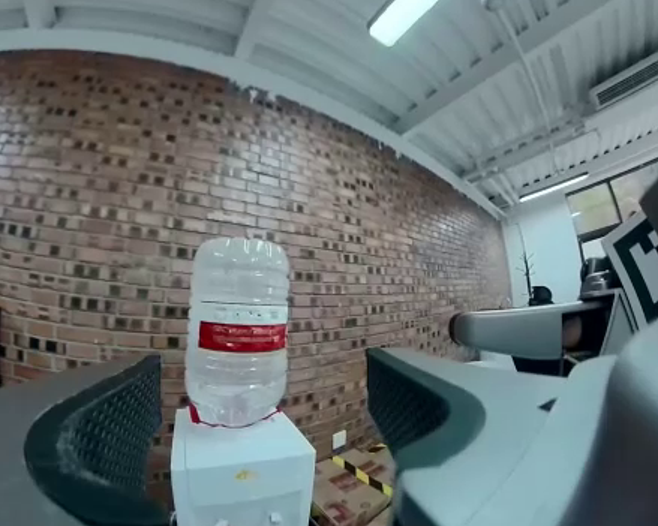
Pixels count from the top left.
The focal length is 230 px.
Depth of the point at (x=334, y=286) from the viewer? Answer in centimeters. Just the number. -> 125
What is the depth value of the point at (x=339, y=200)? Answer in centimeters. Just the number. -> 138
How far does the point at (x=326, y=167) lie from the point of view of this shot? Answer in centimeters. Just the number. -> 136
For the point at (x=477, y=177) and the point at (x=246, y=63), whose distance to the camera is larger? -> point at (x=477, y=177)
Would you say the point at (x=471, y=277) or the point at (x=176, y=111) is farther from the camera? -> point at (x=471, y=277)
